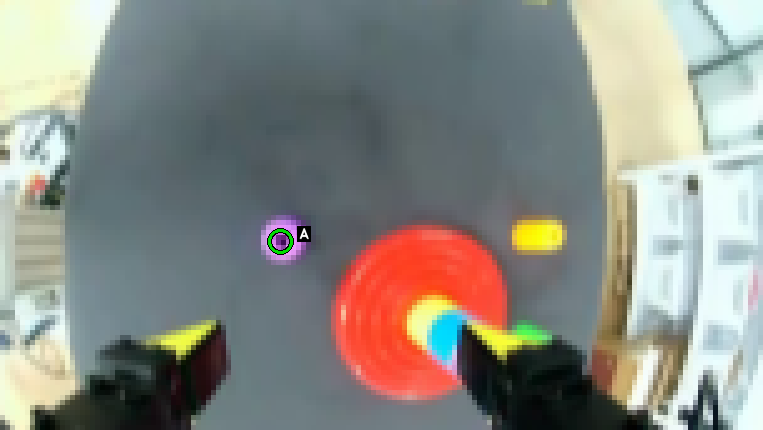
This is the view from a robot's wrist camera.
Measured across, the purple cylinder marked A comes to 3.4 centimeters.
